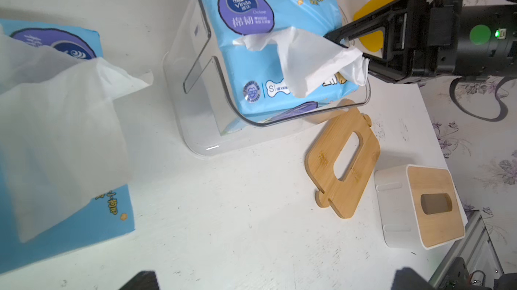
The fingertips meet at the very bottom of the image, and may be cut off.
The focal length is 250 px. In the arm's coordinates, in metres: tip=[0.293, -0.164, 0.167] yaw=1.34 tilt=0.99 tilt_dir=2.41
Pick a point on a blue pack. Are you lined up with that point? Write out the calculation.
Blue pack: at (243, 11)
Spot straight below the gripper: (170, 257)
Offset right in the picture ≈ -0.001 m
Offset up in the picture ≈ 0.161 m
Picture right, in the arm's axes = (cos(yaw), sin(yaw)) = (cos(1.34), sin(1.34)) = (0.229, 0.973)
Picture up, in the arm's axes = (-sin(yaw), cos(yaw)) = (-0.973, 0.229)
Move = offset right · picture right + offset up · picture up = -0.001 · (0.229, 0.973) + 0.161 · (-0.973, 0.229) = (-0.157, 0.036) m
New position = tip + move = (0.293, -0.164) + (-0.157, 0.036) = (0.136, -0.128) m
Distance to move = √((-0.157)² + 0.036²) = 0.161 m
Lined up (within 0.02 m)? 0.161 ≥ 0.02, so no
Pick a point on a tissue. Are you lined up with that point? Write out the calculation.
Tissue: at (312, 58)
Spot straight below the gripper: (170, 257)
Offset right in the picture ≈ 0.047 m
Offset up in the picture ≈ 0.130 m
Picture right, in the arm's axes = (cos(yaw), sin(yaw)) = (cos(1.34), sin(1.34)) = (0.229, 0.973)
Picture up, in the arm's axes = (-sin(yaw), cos(yaw)) = (-0.973, 0.229)
Move = offset right · picture right + offset up · picture up = 0.047 · (0.229, 0.973) + 0.130 · (-0.973, 0.229) = (-0.116, 0.076) m
New position = tip + move = (0.293, -0.164) + (-0.116, 0.076) = (0.177, -0.088) m
Distance to move = √((-0.116)² + 0.076²) = 0.139 m
Lined up (within 0.02 m)? 0.139 ≥ 0.02, so no
